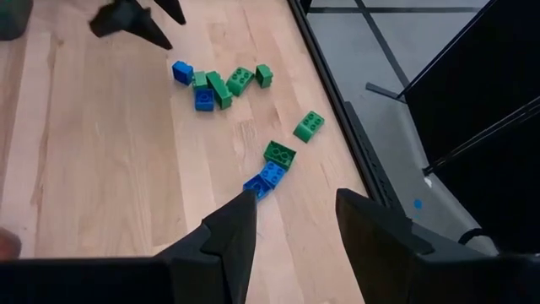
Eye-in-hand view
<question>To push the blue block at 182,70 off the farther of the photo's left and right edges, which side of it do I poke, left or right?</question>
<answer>left</answer>
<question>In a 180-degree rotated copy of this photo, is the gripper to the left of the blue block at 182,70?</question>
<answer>yes</answer>
